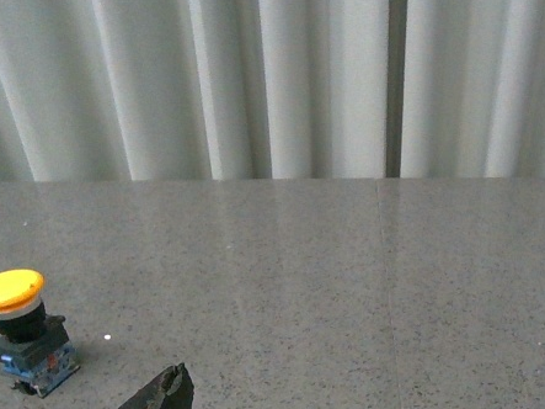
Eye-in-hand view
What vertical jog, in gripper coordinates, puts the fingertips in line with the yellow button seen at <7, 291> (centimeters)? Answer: Down by 8.6 centimeters.
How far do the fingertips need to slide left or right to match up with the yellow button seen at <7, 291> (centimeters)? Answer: Left by 20.1 centimeters.
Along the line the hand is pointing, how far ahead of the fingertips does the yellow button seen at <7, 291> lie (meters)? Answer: 0.164 meters.
